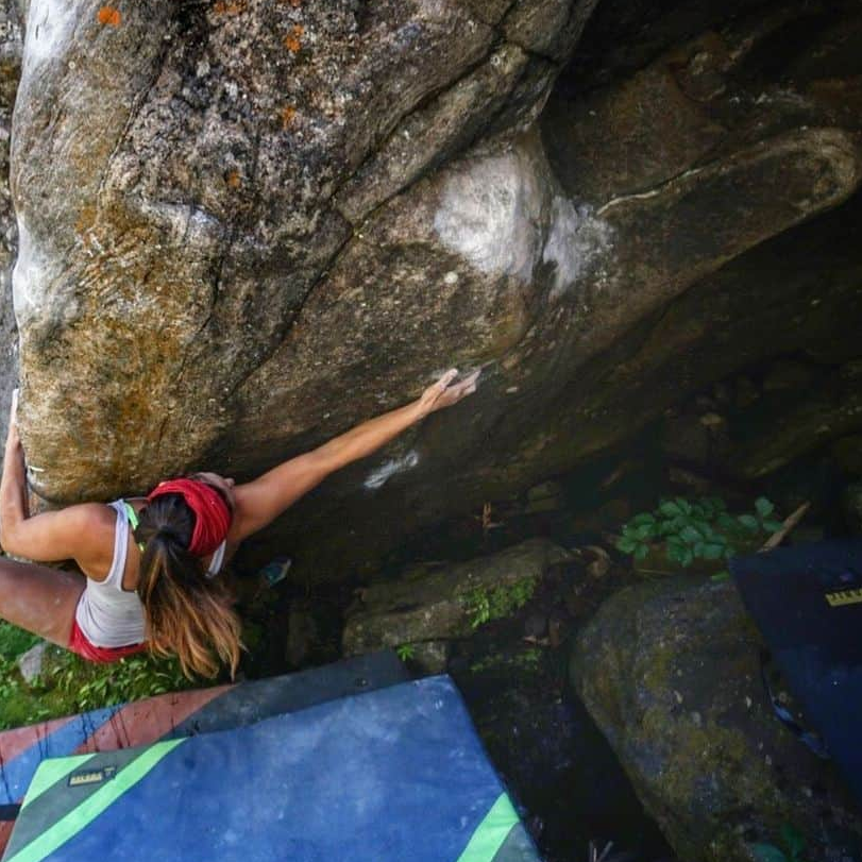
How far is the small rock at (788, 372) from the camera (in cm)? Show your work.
Endpoints: (762, 380), (815, 367)
Real size ≈ 34.4 cm
Size in the image = √((815 − 762)² + (380 − 367)²) = 55 px
Focal length ≈ 710 px
Depth = focal length × real size / size in the image = 710 × 34.4 / 55 = 444.1 cm
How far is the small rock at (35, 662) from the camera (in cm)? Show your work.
Endpoints: (35, 643), (35, 687)
Real size ≈ 28.2 cm
Size in the image = 687 − 643 = 44 px
Depth = focal length × real size / size in the image = 710 × 28.2 / 44 = 455.0 cm
